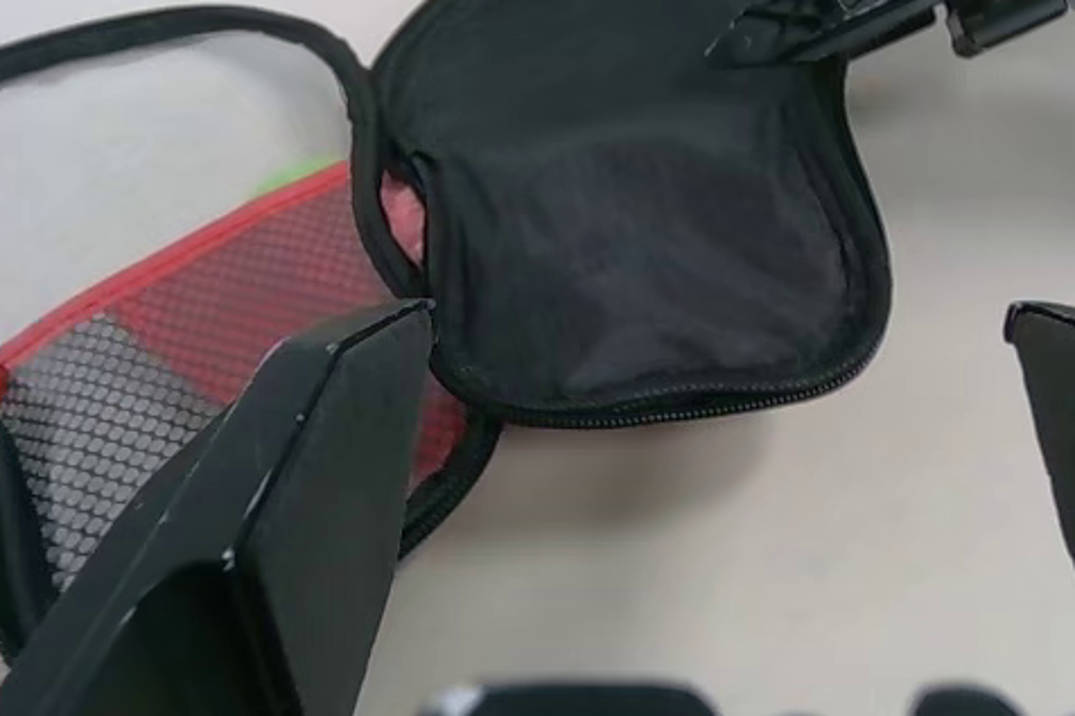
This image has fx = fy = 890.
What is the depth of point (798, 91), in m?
0.274
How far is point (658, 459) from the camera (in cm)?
22.6
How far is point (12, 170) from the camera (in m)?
0.308
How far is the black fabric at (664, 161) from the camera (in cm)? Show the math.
Actual size ≈ 12.3 cm
Edge pixels: (428, 204), (846, 129)
Size in the image = √((846 - 428)² + (204 - 129)²) = 425 px
Depth = focal length × actual size / size in the image = 890 × 12.3 / 425 = 25.8 cm
